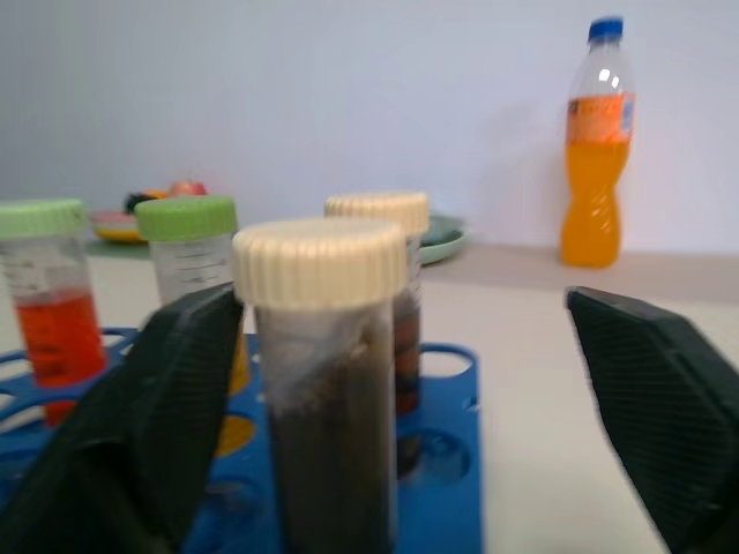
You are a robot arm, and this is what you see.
Of the spot at pixel 273,462 and the spot at pixel 17,399, the one farther from the camera is the spot at pixel 17,399.
The dark brown-filled tube at pixel 330,394 appears at a camera distance of 0.078 m.
Going straight from the spot at pixel 162,313 to the dark brown-filled tube at pixel 330,394 covers 0.031 m.
The range from the camera to the spot at pixel 338,334 is 0.074 m.
